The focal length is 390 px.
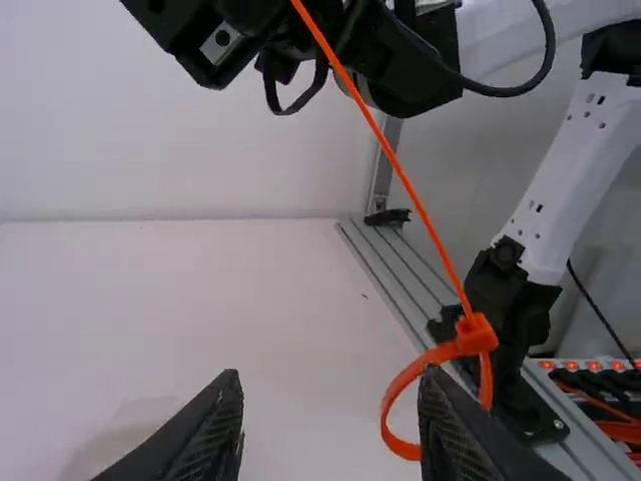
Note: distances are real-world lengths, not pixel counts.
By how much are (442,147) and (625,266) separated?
878 millimetres

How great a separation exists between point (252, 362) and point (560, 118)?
3.152 ft

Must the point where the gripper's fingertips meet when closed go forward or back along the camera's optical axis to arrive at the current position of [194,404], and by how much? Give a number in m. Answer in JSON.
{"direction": "back", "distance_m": 0.022}

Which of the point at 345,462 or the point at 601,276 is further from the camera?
the point at 601,276

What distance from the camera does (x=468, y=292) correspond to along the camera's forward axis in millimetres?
438

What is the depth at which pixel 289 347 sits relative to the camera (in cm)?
54.0

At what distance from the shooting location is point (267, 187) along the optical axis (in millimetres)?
874

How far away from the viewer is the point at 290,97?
78.7 cm

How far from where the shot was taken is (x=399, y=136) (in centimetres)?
85.8

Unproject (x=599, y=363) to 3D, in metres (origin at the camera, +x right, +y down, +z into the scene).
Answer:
(0.425, 0.187, 0.608)

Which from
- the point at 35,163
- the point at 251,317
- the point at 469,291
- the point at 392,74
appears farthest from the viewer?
the point at 35,163

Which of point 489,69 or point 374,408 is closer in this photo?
point 489,69

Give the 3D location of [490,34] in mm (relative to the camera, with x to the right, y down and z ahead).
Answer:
(106, -139, 256)

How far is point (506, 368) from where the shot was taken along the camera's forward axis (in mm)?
429

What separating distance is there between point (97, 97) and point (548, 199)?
0.754 meters

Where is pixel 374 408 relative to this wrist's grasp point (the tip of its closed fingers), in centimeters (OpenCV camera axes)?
(5.3, 16.0, 36.8)

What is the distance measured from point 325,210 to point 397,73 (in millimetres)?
712

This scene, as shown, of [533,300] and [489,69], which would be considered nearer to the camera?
[489,69]

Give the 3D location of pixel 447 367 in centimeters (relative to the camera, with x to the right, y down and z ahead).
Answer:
(15.2, 15.8, 50.1)

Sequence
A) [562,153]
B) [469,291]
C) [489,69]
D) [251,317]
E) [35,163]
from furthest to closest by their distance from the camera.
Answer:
[35,163] > [251,317] > [469,291] > [562,153] > [489,69]

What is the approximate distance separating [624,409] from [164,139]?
0.875m

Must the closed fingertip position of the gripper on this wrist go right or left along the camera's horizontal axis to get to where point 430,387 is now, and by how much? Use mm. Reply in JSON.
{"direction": "right", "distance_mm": 22}

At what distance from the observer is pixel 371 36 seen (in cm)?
21.6

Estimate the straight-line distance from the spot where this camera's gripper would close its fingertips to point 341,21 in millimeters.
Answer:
192

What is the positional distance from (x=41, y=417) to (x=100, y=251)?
1.192 feet

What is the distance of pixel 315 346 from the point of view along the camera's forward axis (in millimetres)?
548

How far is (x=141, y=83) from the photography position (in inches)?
28.23
